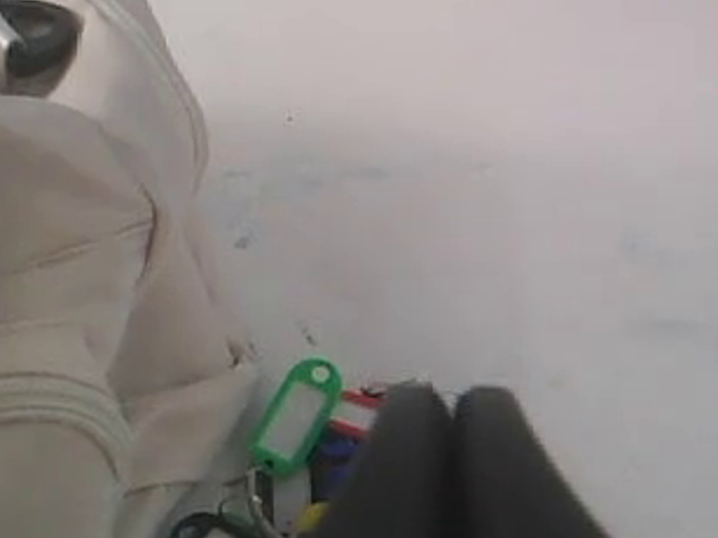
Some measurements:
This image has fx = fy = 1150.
What depth would a depth sensor at the camera report for the key tags? I need it in centimeters. Answer in a sentence.

The key tags has a depth from the camera of 44 centimeters.

From the camera, how far is point (x=660, y=242)? I need it in centimeters. Answer in a sentence.

Looking through the camera, point (x=660, y=242) is about 52 centimeters away.

I want to know how far point (x=403, y=207) is from the camera. I need it in centimeters. Answer in a sentence.

The camera is separated from point (x=403, y=207) by 55 centimeters.

